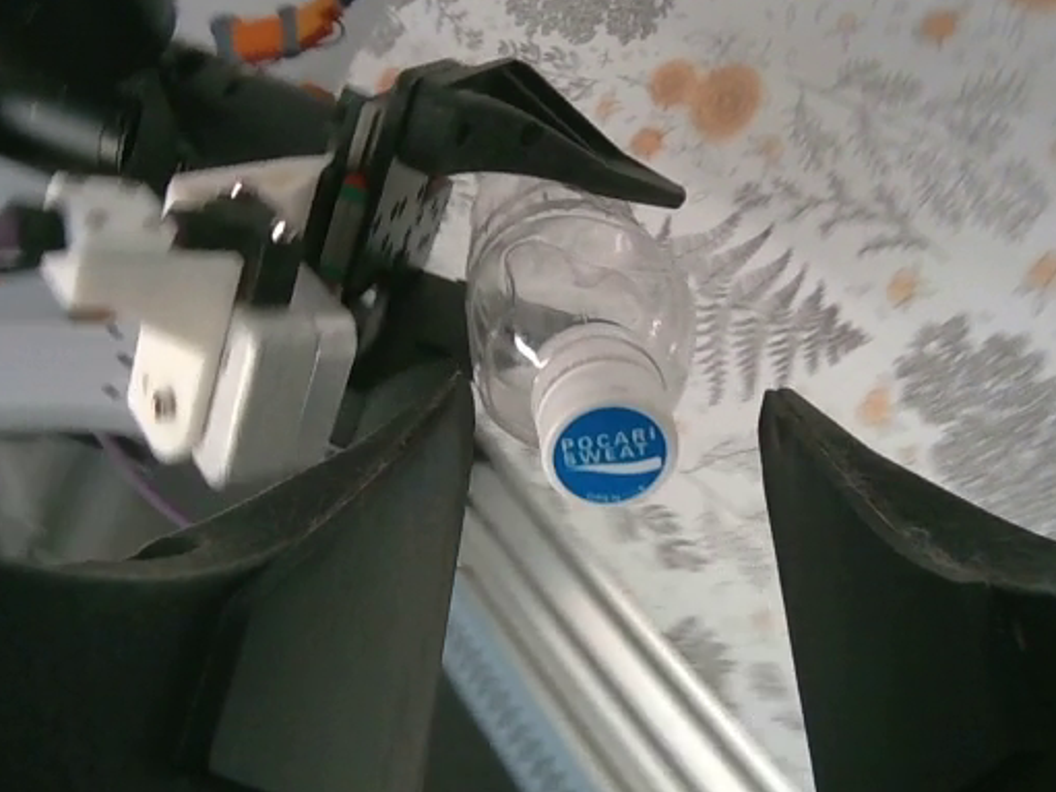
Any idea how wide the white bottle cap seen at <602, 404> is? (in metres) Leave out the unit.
0.030
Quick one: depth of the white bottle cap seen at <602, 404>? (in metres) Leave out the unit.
0.168
